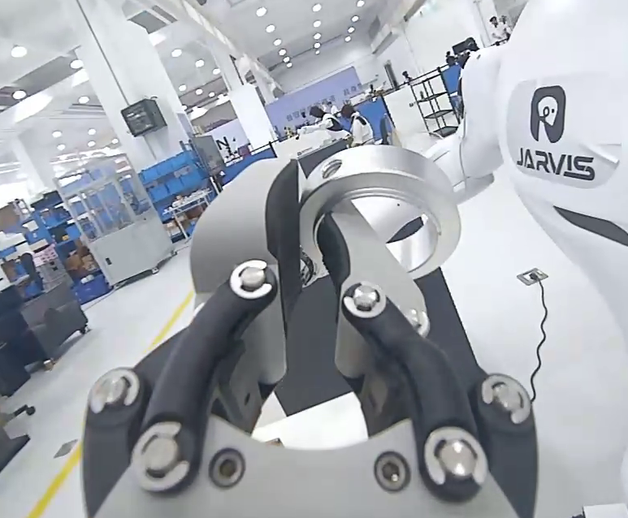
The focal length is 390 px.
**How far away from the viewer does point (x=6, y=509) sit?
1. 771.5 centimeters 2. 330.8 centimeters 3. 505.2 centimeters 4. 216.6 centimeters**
4. 216.6 centimeters

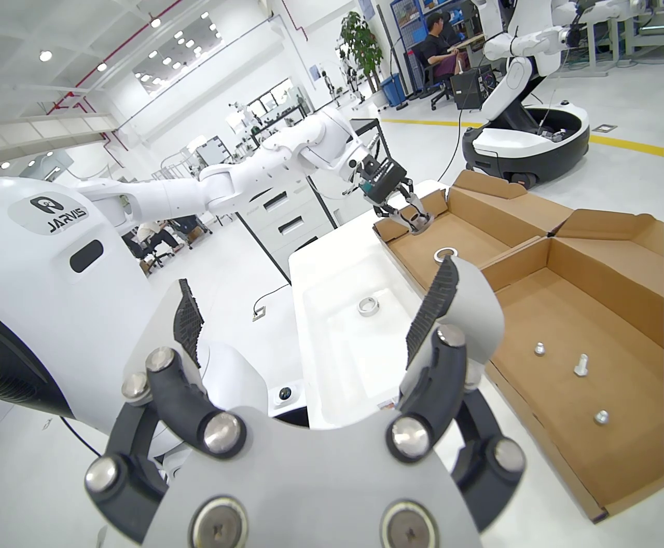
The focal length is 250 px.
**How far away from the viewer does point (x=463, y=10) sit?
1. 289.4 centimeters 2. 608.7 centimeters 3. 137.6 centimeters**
1. 289.4 centimeters

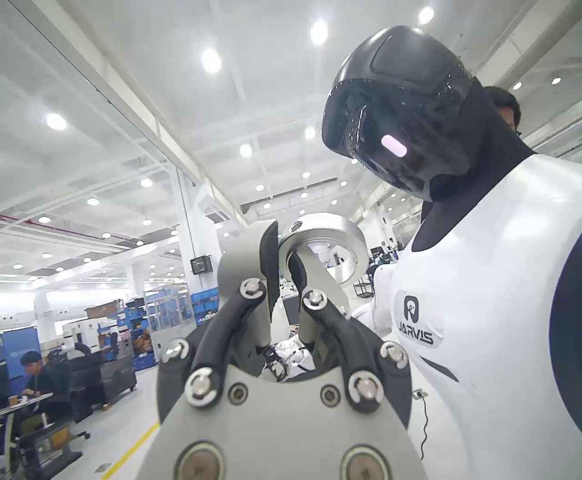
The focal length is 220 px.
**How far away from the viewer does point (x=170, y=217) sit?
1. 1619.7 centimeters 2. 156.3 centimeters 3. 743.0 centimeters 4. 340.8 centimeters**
3. 743.0 centimeters

